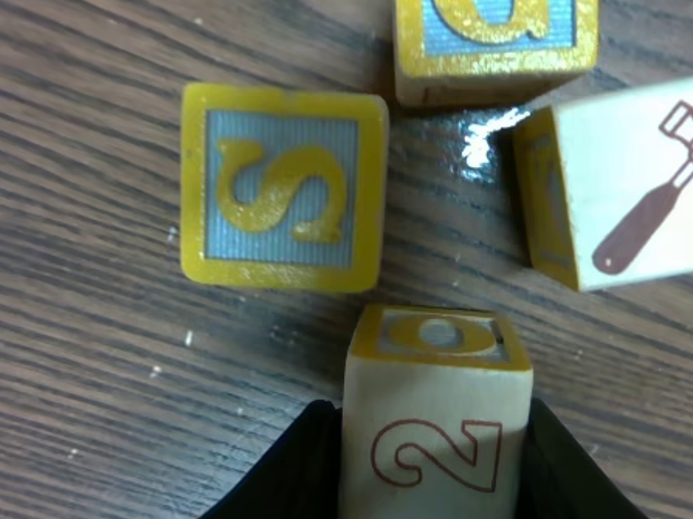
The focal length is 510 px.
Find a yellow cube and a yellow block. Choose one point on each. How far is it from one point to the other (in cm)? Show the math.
Yellow cube: pixel (284, 149), depth: about 7.5 cm
Yellow block: pixel (436, 398), depth: about 8.0 cm
Offset across the image: about 4.5 cm
Depth offset = 8.0 - 7.5 = 0.5 cm
Straight-line distance = sqrt(offset across the image^2 + depth offset^2) = sqrt(4.5^2 + 0.5^2) = 4.5 cm
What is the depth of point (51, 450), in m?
0.112
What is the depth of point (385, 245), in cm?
10.8
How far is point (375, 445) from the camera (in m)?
0.081
